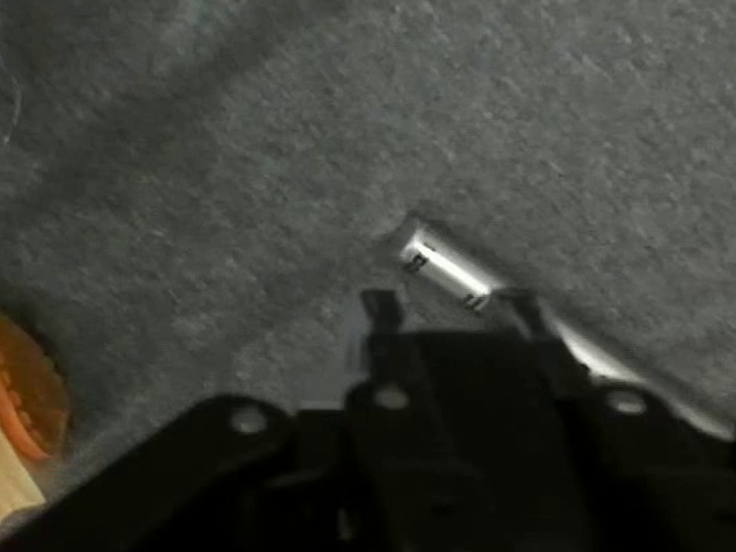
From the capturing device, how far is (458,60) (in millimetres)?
276

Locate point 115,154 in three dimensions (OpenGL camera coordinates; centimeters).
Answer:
(-7.0, 3.4, -26.7)

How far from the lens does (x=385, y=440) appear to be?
0.118 meters

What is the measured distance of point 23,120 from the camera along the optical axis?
0.260 meters

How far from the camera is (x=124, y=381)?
0.285m

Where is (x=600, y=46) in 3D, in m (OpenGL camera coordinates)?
(0.064, 0.064, -0.281)

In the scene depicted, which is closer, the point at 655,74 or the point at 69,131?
the point at 69,131

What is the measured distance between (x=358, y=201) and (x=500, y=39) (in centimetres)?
5.9

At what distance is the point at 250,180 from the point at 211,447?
170 millimetres

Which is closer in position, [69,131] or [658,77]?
[69,131]

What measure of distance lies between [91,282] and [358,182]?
8.1cm

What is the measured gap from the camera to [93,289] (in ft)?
0.906

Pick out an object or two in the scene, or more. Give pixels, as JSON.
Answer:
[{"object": "loose pen", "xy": [601, 355]}]

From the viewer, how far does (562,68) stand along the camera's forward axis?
0.281 m

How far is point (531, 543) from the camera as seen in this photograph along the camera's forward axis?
0.112 meters

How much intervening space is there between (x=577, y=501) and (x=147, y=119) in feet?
0.603

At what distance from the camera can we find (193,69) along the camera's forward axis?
10.43 inches
